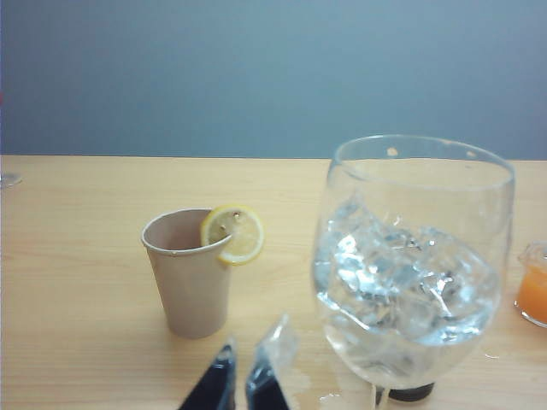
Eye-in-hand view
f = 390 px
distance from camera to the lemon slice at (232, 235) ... 304 mm.
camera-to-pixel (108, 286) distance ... 392 mm.
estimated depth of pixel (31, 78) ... 708 mm.
